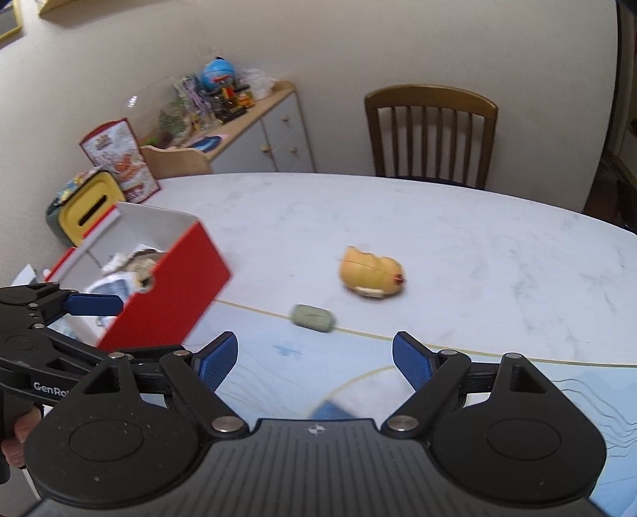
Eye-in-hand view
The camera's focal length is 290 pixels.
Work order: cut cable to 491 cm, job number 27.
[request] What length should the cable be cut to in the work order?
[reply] The cable should be cut to 491 cm.
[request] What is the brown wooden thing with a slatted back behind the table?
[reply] It is a chair.
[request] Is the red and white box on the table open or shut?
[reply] The box is open, with things visible inside it.
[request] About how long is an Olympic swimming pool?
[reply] 50 metres
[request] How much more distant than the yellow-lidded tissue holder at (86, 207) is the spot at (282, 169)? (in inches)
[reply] approx. 18.9in
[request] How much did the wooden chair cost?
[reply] The photo doesn't show what the chair cost, so I can't tell.
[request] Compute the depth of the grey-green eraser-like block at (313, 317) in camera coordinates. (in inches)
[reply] approx. 12.4in
